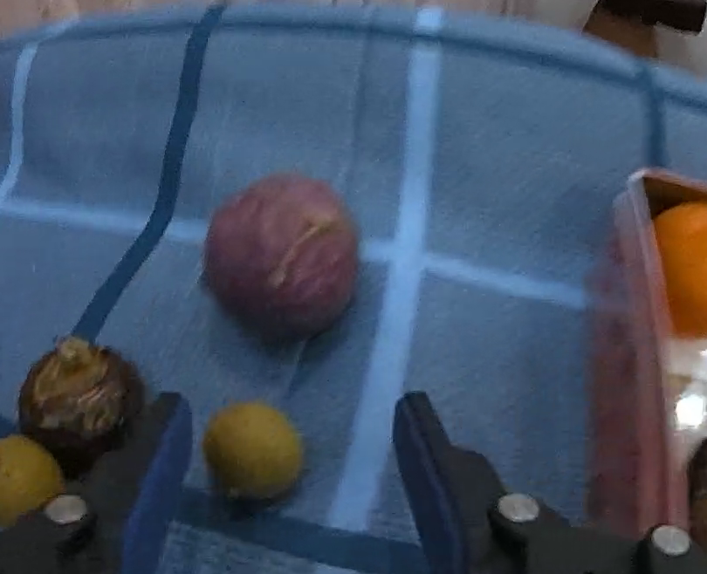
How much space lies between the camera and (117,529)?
6.9 centimetres

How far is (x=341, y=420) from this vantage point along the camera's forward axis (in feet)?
0.498

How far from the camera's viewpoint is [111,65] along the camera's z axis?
228 millimetres

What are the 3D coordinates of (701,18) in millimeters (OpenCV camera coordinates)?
(1254, -906, 1405)

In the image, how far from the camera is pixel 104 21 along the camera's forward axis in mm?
243

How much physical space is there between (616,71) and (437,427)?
192mm

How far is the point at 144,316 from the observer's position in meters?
0.178

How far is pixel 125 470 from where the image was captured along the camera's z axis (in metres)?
0.083

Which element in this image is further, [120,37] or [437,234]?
[120,37]

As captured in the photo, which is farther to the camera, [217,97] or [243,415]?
[217,97]

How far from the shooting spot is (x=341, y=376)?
0.531 feet

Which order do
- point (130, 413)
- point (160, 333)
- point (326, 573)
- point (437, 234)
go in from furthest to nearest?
point (437, 234)
point (160, 333)
point (130, 413)
point (326, 573)

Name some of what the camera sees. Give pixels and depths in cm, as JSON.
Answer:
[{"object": "pink tin", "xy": [625, 340], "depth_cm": 14.0}, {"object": "dark brown fruit", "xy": [79, 397], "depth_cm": 13.2}, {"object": "purple round fruit", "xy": [278, 249], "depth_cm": 14.3}]

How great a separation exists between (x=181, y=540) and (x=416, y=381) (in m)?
0.082

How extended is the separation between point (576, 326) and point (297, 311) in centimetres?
10.1

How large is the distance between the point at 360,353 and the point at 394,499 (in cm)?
4.9

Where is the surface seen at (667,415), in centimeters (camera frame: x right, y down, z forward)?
(7.1, 2.9, 10.2)

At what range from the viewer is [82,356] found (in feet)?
0.457
